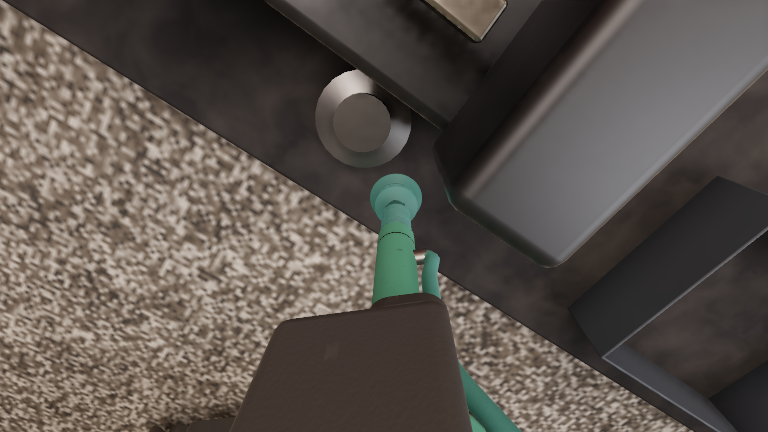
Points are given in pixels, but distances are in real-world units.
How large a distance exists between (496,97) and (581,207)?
7.5cm

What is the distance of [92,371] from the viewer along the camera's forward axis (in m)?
0.511

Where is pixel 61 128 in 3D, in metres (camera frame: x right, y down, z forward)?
(-0.329, -0.089, 0.371)

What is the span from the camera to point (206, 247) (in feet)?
1.389

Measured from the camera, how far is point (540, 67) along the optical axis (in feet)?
0.561

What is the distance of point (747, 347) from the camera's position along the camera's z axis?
44.5cm

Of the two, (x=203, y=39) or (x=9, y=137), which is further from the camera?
(x=9, y=137)

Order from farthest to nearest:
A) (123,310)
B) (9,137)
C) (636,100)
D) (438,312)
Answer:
(123,310)
(9,137)
(636,100)
(438,312)

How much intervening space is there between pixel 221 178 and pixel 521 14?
317 mm

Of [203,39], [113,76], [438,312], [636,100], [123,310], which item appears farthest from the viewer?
[123,310]

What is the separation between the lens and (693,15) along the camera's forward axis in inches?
5.77

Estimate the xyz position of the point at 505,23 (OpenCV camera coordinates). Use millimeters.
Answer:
(81, -129, 244)

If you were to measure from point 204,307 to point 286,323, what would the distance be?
45.7 cm

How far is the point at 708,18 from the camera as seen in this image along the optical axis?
5.78 inches

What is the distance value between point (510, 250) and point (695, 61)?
10.49 inches

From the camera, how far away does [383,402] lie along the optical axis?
4.6 cm

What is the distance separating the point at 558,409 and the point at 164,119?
2.019 feet

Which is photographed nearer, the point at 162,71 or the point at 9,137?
the point at 162,71

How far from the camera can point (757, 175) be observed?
35.7 centimetres

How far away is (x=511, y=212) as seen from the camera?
0.603ft

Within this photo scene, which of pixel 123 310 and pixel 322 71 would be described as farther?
pixel 123 310

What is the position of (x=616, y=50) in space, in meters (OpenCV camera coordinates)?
(0.097, -0.069, 0.153)

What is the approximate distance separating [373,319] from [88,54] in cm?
42.7
